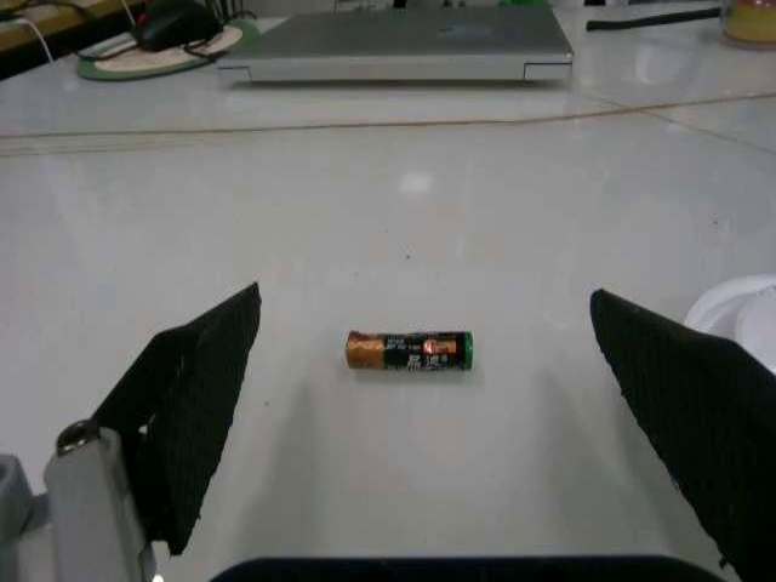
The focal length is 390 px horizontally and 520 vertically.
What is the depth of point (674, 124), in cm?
24.6
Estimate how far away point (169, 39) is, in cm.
47.9
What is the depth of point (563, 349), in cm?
13.9
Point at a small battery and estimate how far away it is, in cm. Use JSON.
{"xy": [424, 351], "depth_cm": 13.4}
